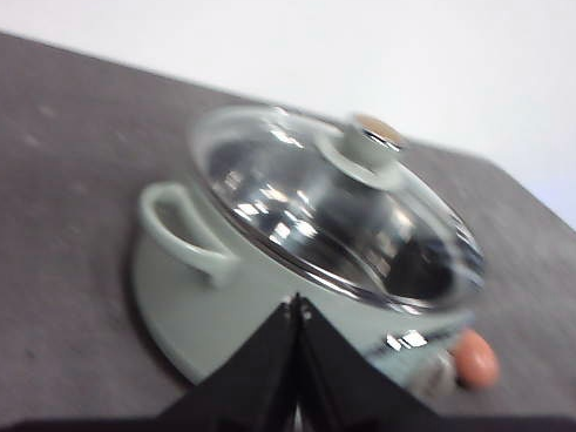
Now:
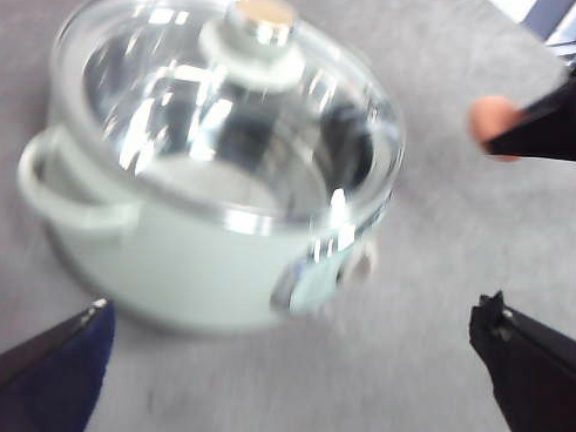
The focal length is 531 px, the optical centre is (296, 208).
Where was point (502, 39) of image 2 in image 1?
[566, 246]
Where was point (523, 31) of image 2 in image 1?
out of view
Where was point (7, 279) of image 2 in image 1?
[81, 327]
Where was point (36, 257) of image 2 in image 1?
[112, 315]
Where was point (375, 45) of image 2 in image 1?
hidden
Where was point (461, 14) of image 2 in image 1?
[526, 217]
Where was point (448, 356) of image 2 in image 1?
out of view
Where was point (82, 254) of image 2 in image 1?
[164, 308]
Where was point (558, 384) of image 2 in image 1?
on the gripper
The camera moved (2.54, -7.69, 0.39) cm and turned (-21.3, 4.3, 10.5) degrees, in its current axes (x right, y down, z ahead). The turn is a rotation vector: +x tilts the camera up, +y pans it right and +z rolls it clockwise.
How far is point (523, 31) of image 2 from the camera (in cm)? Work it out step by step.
In image 1: out of view, so can't triangulate
Depth by eye ≈ 99.1 cm
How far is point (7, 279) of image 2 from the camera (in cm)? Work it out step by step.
In image 1: (81, 327)
Lens distortion: small
With the camera's turn undone = (81, 327) rotated by (21.3, -4.3, -10.5) degrees = (47, 170)
Shift in y = 170 - 279 = -109 px
Pixels from centre = 170 - 208 = -38 px
Depth = (focal length · move down - pixels from centre · move ahead) / shift = (531 · (-7.69) - (-38) · 0.39) / (-109) = (-4083.39 - (-14.82)) / (-109) = -4068.57 / (-109) = 37.3 cm
